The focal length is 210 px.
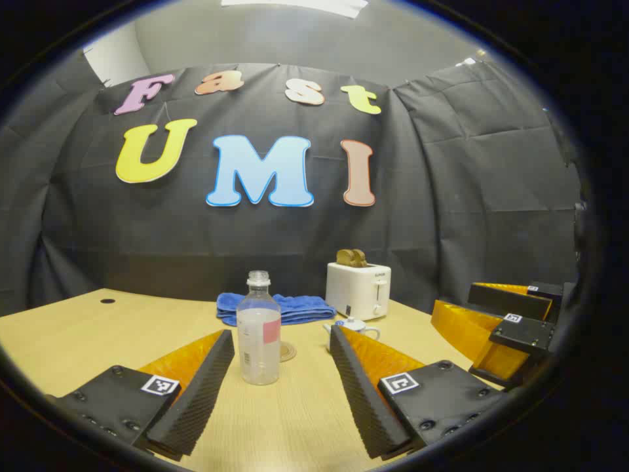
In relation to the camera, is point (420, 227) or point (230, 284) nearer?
point (230, 284)

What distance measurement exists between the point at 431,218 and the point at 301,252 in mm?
620

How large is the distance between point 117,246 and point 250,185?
23.46 inches

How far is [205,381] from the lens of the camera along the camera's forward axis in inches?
2.69

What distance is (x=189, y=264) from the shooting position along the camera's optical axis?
1.992 ft

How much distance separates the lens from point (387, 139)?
2.737 ft

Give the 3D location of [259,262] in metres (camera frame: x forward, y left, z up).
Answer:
(0.661, 0.180, -0.099)

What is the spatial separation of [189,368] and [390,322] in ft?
1.89

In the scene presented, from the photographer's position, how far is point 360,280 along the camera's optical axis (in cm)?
55.3

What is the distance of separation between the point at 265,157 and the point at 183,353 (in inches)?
28.52

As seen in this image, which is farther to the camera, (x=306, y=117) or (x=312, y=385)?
(x=306, y=117)

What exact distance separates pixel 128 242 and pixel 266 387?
738mm

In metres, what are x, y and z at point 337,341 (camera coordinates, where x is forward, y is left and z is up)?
(0.125, -0.018, -0.080)

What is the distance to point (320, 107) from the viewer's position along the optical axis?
765 millimetres

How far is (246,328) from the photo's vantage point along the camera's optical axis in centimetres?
24.3

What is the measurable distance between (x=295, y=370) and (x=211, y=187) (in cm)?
65.6

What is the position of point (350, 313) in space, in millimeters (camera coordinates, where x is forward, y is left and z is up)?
(562, -112, -248)

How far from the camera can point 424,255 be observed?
83.0 centimetres

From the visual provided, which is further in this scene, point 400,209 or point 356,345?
point 400,209

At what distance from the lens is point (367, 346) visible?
0.11 m

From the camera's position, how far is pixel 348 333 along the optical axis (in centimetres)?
13.2

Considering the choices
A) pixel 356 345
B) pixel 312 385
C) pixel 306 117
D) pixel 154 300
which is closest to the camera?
pixel 356 345

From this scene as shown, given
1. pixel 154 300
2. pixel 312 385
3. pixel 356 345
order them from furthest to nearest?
pixel 154 300, pixel 312 385, pixel 356 345
